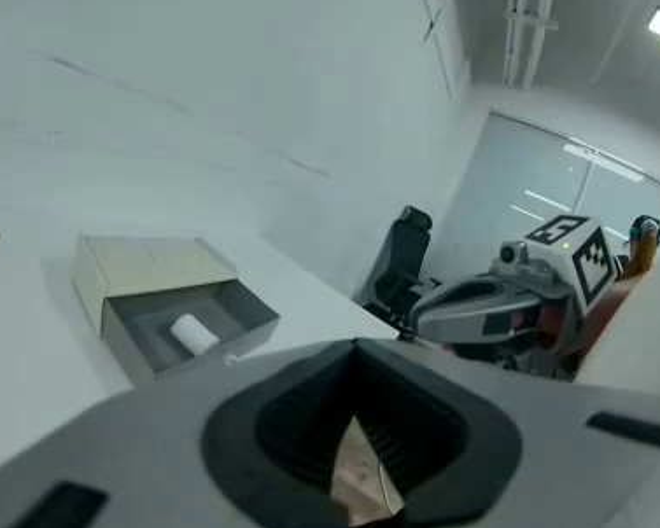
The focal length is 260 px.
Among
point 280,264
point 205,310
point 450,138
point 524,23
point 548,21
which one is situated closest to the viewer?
point 205,310

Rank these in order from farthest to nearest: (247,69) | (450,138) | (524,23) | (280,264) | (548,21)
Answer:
(450,138)
(524,23)
(548,21)
(280,264)
(247,69)

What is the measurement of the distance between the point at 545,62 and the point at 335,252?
299.4 cm

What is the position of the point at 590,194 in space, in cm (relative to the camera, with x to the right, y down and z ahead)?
(240.4, -52.8, 172.7)

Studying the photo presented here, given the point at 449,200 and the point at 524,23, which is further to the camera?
the point at 449,200

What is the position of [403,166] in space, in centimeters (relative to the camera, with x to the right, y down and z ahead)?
(51.4, -67.2, 170.7)

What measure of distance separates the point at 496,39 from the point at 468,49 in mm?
856

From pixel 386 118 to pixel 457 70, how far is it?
1274mm

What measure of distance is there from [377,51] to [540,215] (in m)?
2.124

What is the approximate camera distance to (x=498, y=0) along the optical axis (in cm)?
140.4

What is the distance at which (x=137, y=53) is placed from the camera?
35.1cm

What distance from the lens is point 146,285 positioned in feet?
1.086

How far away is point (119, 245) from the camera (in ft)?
1.188

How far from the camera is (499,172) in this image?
213.6cm

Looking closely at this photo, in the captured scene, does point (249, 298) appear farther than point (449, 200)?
No

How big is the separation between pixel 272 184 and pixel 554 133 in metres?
2.714

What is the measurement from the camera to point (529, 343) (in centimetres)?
20.3

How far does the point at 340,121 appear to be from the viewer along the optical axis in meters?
0.953

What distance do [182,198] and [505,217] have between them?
253.9cm

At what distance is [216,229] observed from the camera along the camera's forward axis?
77.1 centimetres

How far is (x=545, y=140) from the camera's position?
6.169ft

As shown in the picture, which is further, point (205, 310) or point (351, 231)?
point (351, 231)

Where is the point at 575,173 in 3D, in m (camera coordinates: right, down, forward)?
(2.289, -0.745, 1.778)
